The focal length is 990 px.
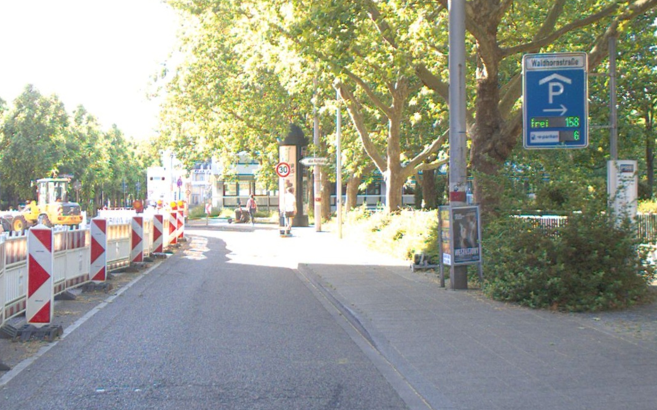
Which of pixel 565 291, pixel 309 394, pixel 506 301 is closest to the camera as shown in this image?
pixel 309 394

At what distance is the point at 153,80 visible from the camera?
2015 inches

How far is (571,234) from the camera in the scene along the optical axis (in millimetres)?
13751

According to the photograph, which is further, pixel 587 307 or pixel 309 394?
pixel 587 307

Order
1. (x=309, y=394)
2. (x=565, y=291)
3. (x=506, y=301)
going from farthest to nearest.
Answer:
(x=506, y=301), (x=565, y=291), (x=309, y=394)

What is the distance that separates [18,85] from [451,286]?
57.6m

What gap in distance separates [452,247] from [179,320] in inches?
188

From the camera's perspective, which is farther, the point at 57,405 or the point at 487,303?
the point at 487,303

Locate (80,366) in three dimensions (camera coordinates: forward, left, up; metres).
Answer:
(9.33, 2.36, -1.47)

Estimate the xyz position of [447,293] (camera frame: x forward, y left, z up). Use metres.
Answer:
(15.27, -1.82, -1.28)

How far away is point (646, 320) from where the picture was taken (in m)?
12.1

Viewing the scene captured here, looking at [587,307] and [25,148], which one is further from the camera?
[25,148]

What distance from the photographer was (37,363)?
30.9 feet

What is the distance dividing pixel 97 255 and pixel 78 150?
198 feet

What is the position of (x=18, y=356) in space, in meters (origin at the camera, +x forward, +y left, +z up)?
(9.83, 3.13, -1.46)

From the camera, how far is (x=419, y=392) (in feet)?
27.2

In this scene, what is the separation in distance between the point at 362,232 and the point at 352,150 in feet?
23.8

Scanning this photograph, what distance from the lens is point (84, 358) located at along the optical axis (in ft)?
32.4

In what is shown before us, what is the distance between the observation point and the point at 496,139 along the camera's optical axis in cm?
1941

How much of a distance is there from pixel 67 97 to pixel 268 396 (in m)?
71.1

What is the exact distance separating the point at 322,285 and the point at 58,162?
53.6 metres

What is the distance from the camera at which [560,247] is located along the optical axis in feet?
43.5

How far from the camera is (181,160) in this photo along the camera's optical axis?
78302 mm
